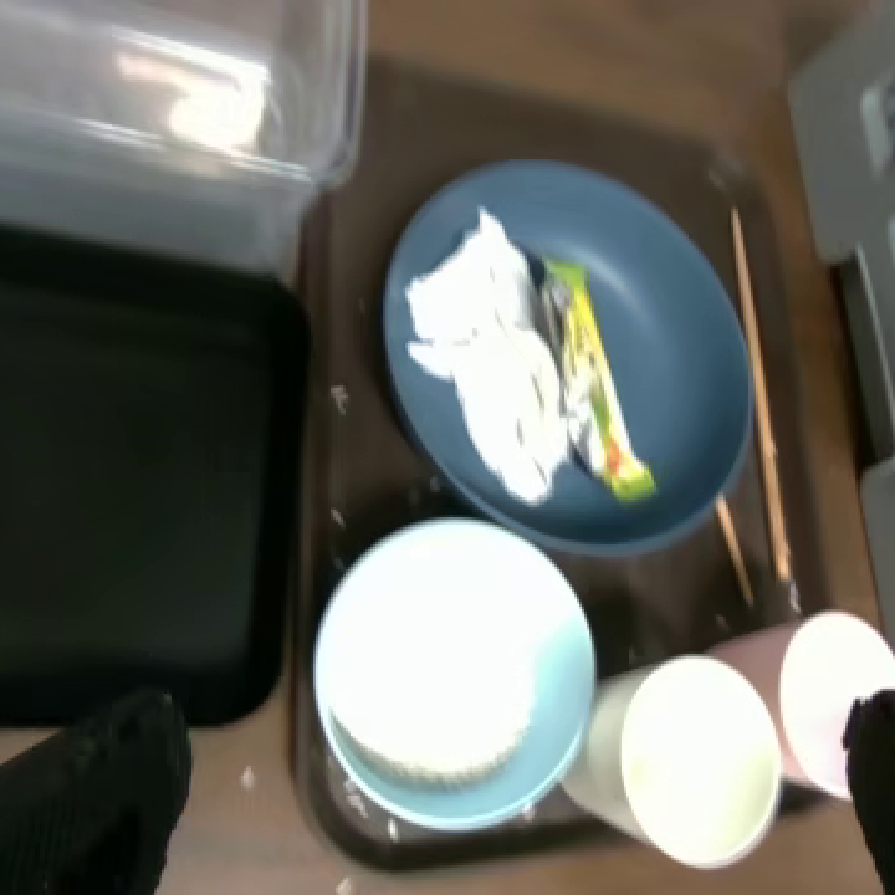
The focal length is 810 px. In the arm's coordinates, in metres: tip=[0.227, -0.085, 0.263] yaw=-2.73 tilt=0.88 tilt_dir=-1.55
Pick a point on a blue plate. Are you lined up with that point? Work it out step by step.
Blue plate: pixel (578, 220)
Spot straight below the gripper: (232, 724)
Error right in the picture ~ 0.144 m
Error up in the picture ~ 0.261 m
Picture right, in the arm's axes = (cos(yaw), sin(yaw)) = (cos(-2.73), sin(-2.73)) = (-0.916, -0.400)
Picture up, in the arm's axes = (-sin(yaw), cos(yaw)) = (0.400, -0.916)
Move = error right * picture right + error up * picture up = 0.144 * (-0.916, -0.400) + 0.261 * (0.400, -0.916) = (-0.028, -0.297) m
New position = tip + move = (0.227, -0.085) + (-0.028, -0.297) = (0.199, -0.382) m
Length of the move = sqrt((-0.028)**2 + (-0.297)**2) = 0.298 m
Lined up (within 0.02 m)? 0.298 >= 0.02, so no
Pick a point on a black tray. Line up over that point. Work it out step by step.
Black tray: pixel (8, 399)
Spot straight below the gripper: (232, 724)
Error right in the picture ~ -0.102 m
Error up in the picture ~ 0.123 m
Picture right, in the arm's axes = (cos(yaw), sin(yaw)) = (cos(-2.73), sin(-2.73)) = (-0.916, -0.400)
Picture up, in the arm's axes = (-sin(yaw), cos(yaw)) = (0.400, -0.916)
Move = error right * picture right + error up * picture up = -0.102 * (-0.916, -0.400) + 0.123 * (0.400, -0.916) = (0.143, -0.072) m
New position = tip + move = (0.227, -0.085) + (0.143, -0.072) = (0.370, -0.157) m
Length of the move = sqrt(0.143**2 + (-0.072)**2) = 0.160 m
Lined up before moving (within 0.02 m)? 0.160 >= 0.02, so no
